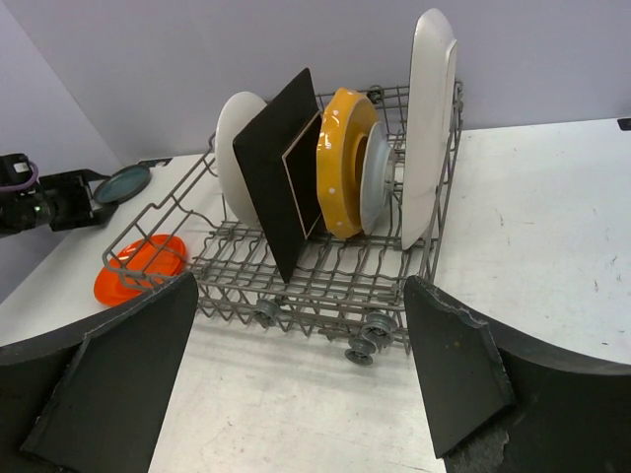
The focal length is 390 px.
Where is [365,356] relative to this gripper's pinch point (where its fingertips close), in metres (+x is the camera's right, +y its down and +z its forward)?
(0.056, 0.099, 0.240)

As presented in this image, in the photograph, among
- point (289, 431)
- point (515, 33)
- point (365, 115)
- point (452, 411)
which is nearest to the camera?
point (452, 411)

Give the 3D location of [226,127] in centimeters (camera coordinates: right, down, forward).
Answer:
(-11.6, -14.8, 49.7)

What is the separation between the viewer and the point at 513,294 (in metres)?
0.42

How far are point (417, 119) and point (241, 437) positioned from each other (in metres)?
0.36

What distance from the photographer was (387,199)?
517 millimetres

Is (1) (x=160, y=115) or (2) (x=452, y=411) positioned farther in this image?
(1) (x=160, y=115)

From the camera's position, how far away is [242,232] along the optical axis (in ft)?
2.07

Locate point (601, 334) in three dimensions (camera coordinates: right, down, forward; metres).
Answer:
(0.274, 0.088, 0.365)

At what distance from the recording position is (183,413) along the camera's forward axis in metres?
0.43

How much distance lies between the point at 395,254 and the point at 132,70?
2.172ft

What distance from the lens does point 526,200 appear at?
1.682 ft

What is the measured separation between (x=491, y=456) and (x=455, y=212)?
48.9 centimetres

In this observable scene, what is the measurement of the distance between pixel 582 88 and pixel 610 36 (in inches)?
2.81

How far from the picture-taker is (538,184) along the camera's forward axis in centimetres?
52.7

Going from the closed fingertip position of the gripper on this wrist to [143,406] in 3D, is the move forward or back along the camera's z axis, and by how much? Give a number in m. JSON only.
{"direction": "back", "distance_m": 0.046}

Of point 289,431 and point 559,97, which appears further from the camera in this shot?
point 559,97

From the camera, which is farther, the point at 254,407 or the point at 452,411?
the point at 254,407

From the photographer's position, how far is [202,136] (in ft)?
2.83

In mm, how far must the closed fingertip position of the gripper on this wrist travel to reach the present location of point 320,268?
378

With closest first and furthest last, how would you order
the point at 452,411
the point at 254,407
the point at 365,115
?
the point at 452,411
the point at 254,407
the point at 365,115

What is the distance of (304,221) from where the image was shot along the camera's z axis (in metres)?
0.49

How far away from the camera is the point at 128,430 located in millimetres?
96

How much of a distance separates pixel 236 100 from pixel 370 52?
0.26 meters

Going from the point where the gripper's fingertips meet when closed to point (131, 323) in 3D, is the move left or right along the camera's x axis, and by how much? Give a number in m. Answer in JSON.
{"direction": "left", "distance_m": 0.040}

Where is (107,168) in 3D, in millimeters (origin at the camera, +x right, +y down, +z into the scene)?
(-515, -184, 949)

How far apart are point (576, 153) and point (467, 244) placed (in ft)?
0.77
